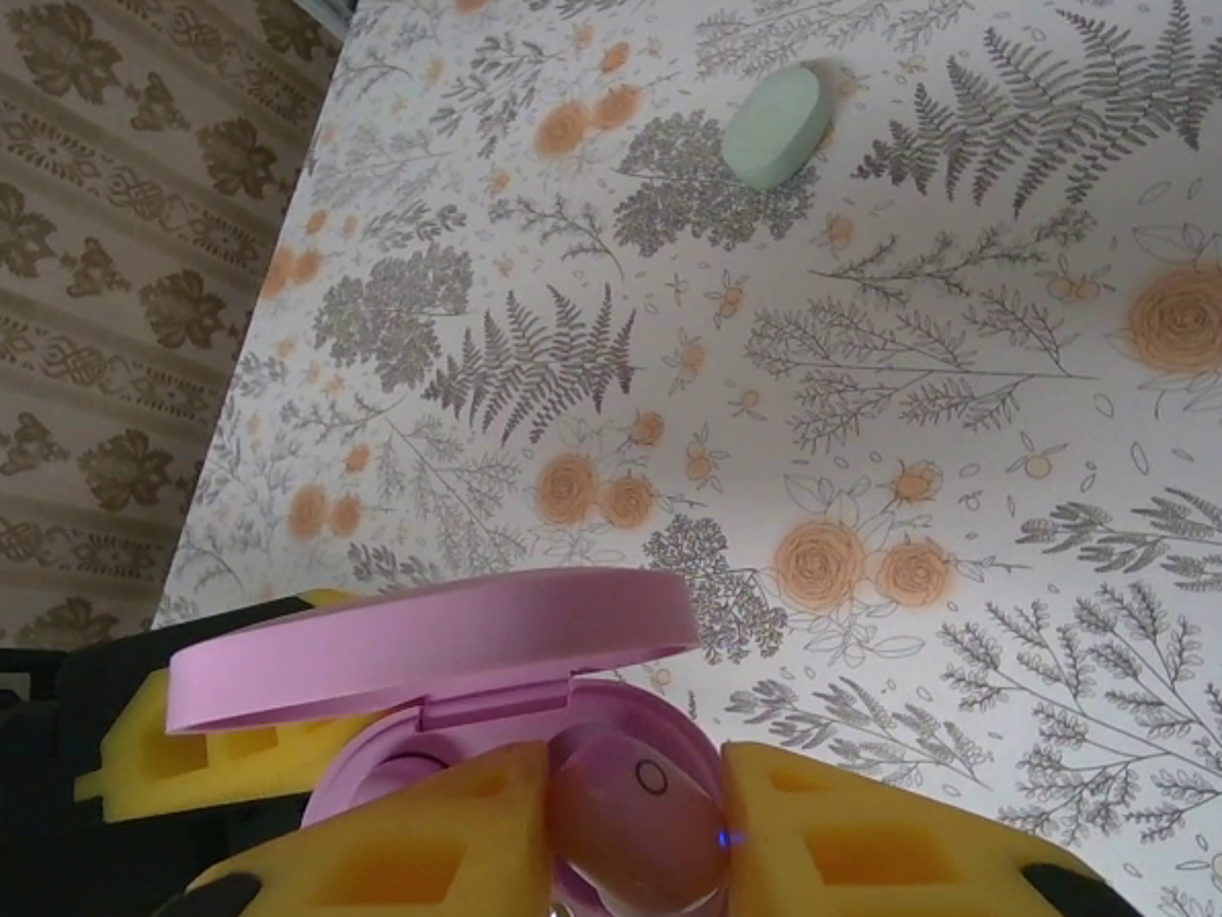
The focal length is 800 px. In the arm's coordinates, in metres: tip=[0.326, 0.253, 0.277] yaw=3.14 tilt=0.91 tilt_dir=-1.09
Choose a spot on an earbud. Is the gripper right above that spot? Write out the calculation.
Earbud: at (632, 823)
Where the gripper would land: (637, 780)
Error right in the picture ≈ 0.005 m
Error up in the picture ≈ -0.004 m
Picture right, in the arm's axes = (cos(yaw), sin(yaw)) = (cos(3.14), sin(3.14)) = (-1.000, 0.002)
Picture up, in the arm's axes = (-sin(yaw), cos(yaw)) = (-0.002, -1.000)
Move = error right × picture right + error up × picture up = 0.005 × (-1.000, 0.002) + (-0.004) × (-0.002, -1.000) = (-0.005, 0.004) m
Goal = tip + move = (0.326, 0.253) + (-0.005, 0.004) = (0.321, 0.257) m
Distance to move = √((-0.005)² + 0.004²) = 0.006 m
Lined up (within 0.02 m)? 0.006 < 0.02, so yes
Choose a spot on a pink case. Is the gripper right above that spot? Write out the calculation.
Pink case: at (478, 659)
Where the gripper would land: (637, 780)
Error right in the picture ≈ 0.002 m
Error up in the picture ≈ 0.011 m
Picture right, in the arm's axes = (cos(yaw), sin(yaw)) = (cos(3.14), sin(3.14)) = (-1.000, 0.002)
Picture up, in the arm's axes = (-sin(yaw), cos(yaw)) = (-0.002, -1.000)
Move = error right × picture right + error up × picture up = 0.002 × (-1.000, 0.002) + 0.011 × (-0.002, -1.000) = (-0.002, -0.011) m
Goal = tip + move = (0.326, 0.253) + (-0.002, -0.011) = (0.324, 0.242) m
Distance to move = √((-0.002)² + (-0.011)²) = 0.011 m
Lined up (within 0.02 m)? 0.011 < 0.02, so yes
